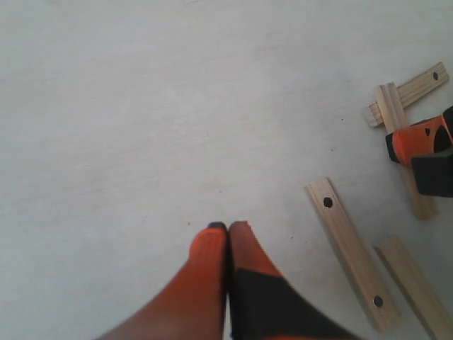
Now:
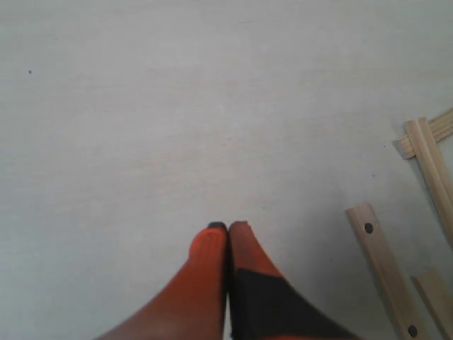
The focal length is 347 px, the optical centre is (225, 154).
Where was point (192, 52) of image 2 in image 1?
[136, 38]
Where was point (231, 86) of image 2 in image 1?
[180, 70]
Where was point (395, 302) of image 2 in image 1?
[358, 274]
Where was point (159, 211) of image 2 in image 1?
[110, 205]
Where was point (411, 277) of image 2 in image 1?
[374, 247]
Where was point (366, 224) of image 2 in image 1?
[325, 199]
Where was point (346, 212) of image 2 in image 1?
[305, 188]
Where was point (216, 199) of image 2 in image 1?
[170, 187]
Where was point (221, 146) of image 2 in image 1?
[173, 133]
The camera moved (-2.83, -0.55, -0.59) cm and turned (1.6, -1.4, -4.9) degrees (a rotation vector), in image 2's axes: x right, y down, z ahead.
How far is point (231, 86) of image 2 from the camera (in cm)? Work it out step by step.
In image 1: (180, 70)
Lens distortion: small
With the camera's turn undone = (180, 70) rotated by (-1.6, 1.4, 4.9) degrees = (196, 77)
Shift in x = 196 - 231 = -35 px
Pixels from centre = 196 - 225 = -29 px
Depth = (focal length * move right - pixels from centre * move ahead) / shift = (347 * (-2.83) - (-29) * (-0.59)) / (-35) = (-982.01 - 17.11) / (-35) = -999.12 / (-35) = 28.5 cm
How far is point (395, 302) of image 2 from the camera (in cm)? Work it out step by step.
In image 1: (358, 274)
Lens distortion: small
With the camera's turn undone = (358, 274) rotated by (-1.6, 1.4, 4.9) degrees = (358, 298)
Shift in x = 358 - 395 = -37 px
Pixels from centre = 358 - 225 = 133 px
Depth = (focal length * move right - pixels from centre * move ahead) / shift = (347 * (-2.83) - 133 * (-0.59)) / (-37) = (-982.01 - (-78.47)) / (-37) = -903.54 / (-37) = 24.4 cm
